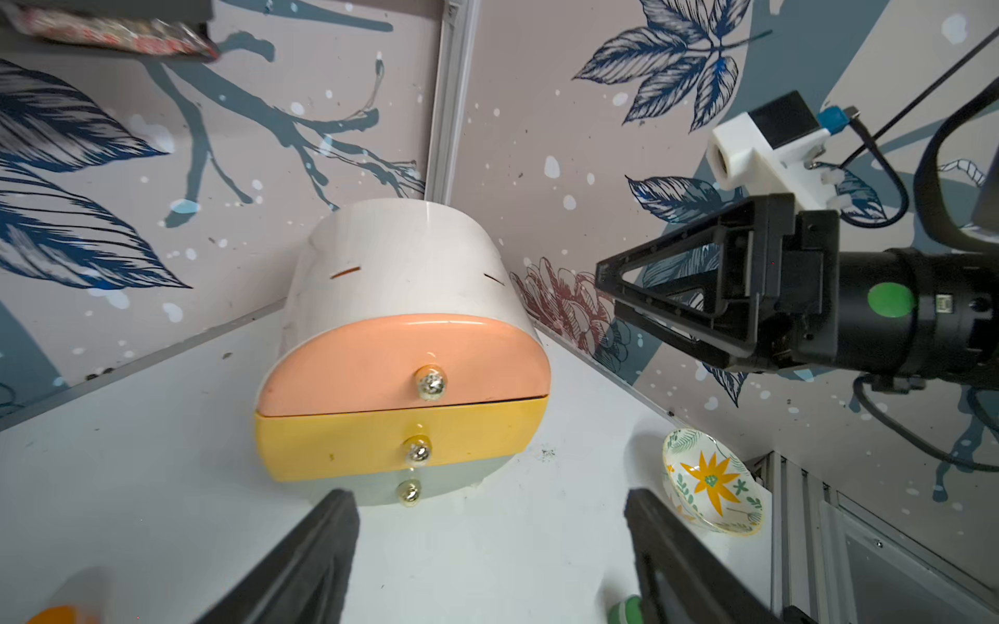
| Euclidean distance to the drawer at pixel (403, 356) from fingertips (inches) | 6.1 |
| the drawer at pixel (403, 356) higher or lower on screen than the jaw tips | higher |
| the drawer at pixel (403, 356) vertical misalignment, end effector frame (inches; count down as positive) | 1.9 |
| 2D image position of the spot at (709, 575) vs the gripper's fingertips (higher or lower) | lower |
